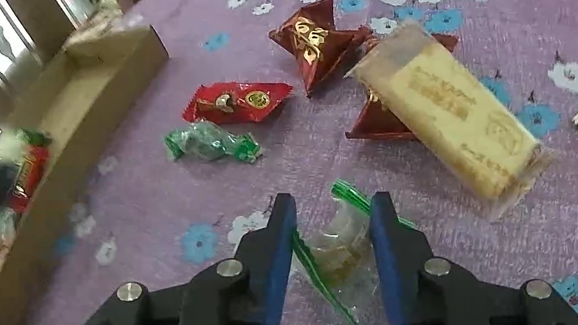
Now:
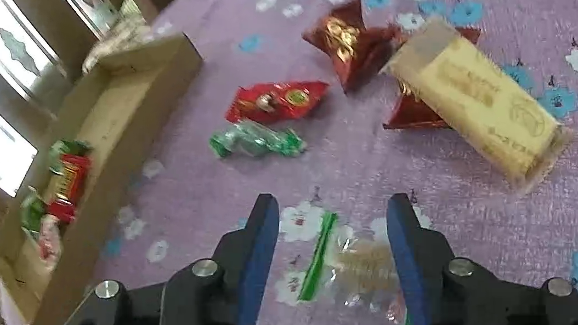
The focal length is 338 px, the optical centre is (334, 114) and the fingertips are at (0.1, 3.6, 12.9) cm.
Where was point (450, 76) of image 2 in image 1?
[422, 85]
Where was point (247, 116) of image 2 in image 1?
[204, 116]
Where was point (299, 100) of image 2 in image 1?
[260, 102]
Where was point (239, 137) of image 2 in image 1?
[194, 138]
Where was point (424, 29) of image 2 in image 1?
[397, 33]
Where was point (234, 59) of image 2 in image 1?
[199, 56]
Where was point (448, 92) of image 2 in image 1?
[418, 102]
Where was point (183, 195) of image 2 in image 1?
[135, 195]
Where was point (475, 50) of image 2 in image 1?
[451, 58]
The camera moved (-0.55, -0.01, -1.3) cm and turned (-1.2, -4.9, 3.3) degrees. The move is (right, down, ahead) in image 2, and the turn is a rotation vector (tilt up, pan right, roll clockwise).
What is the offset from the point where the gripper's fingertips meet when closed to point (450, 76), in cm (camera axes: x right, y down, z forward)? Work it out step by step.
Match in image 1: (422, 85)
Lens distortion: small
Without the rotation = (422, 85) rotated by (1.2, 4.9, -3.3) degrees = (452, 71)
Disparity in y = 71 - 76 = -5 px, too small to triangulate
Estimated depth: about 13.9 cm
Right of the camera: about 5.0 cm
Down from the camera: about -1.7 cm
Offset = (right, down, depth) - fingertips = (5.0, -1.7, 13.9) - (0.1, 3.6, 12.9) = (4.9, -5.3, 1.0) cm
Between the fingers? no
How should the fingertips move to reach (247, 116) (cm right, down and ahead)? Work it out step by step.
Match in image 1: (204, 116)
Lens distortion: too large to triangulate
Estimated depth: about 21.0 cm
Right of the camera = (x - centre x) * depth / focal length = (247 - 334) * 21.0 / 338 = -5.4 cm
Down from the camera = (y - centre y) * depth / focal length = (116 - 114) * 21.0 / 338 = 0.1 cm
Offset = (right, down, depth) - fingertips = (-5.4, 0.1, 21.0) - (0.1, 3.6, 12.9) = (-5.5, -3.5, 8.1) cm
Between the fingers? no
